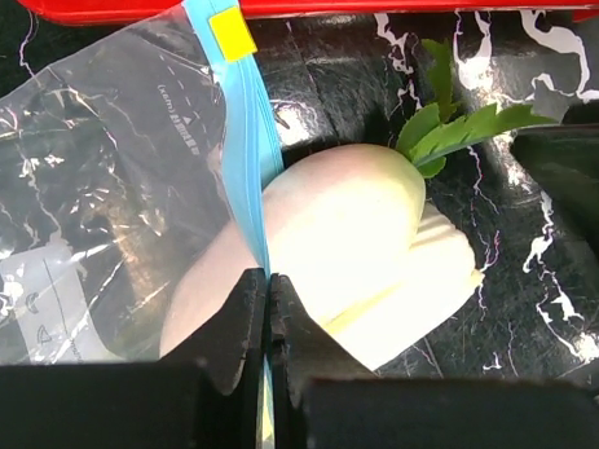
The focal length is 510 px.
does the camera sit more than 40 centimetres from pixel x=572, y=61 no
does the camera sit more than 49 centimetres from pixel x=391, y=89 no
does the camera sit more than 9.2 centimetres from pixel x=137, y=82 yes
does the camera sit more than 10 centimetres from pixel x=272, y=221 yes
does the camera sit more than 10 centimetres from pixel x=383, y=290 yes
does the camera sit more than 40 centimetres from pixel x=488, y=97 no
